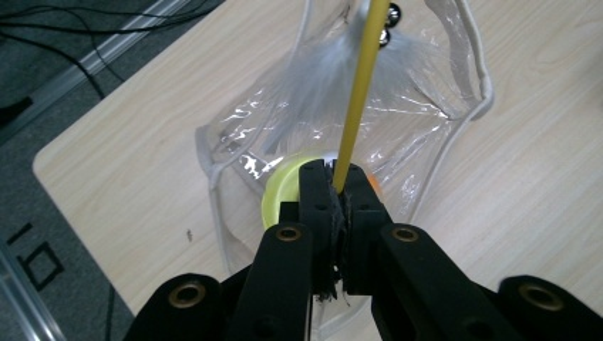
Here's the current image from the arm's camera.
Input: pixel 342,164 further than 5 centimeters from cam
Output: yes
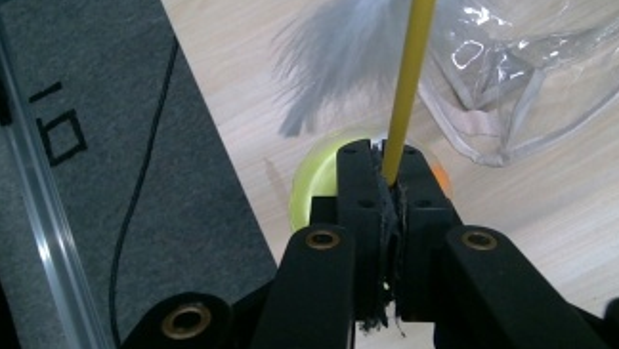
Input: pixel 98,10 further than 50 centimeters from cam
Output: yes
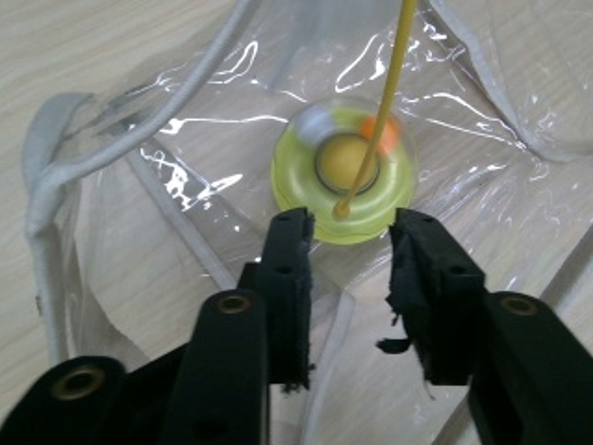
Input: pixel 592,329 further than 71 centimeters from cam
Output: no
